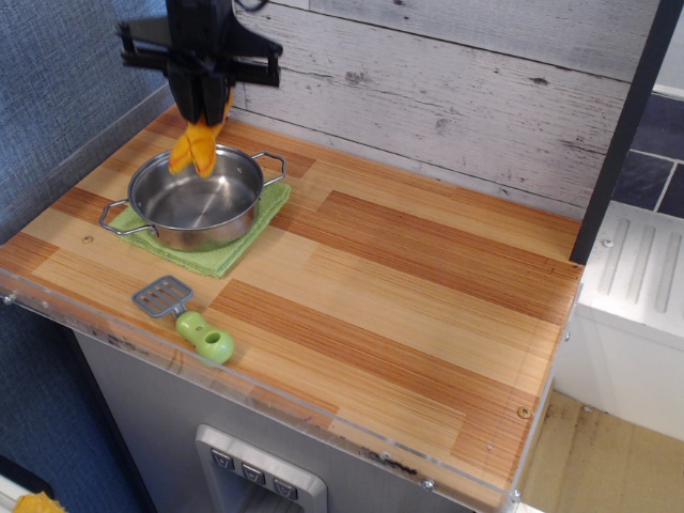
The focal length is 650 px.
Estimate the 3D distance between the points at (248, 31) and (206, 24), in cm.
3.7
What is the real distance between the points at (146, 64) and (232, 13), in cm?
6.4
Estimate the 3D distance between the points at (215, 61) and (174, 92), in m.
0.033
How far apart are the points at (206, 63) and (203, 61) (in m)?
0.003
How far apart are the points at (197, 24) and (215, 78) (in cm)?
3.9
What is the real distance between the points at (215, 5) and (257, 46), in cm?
4.1
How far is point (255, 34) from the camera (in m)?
0.407
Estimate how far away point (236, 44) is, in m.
0.401
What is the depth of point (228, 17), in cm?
40.7
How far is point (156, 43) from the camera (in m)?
0.395
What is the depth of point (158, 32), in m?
0.399
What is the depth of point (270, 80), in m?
0.417
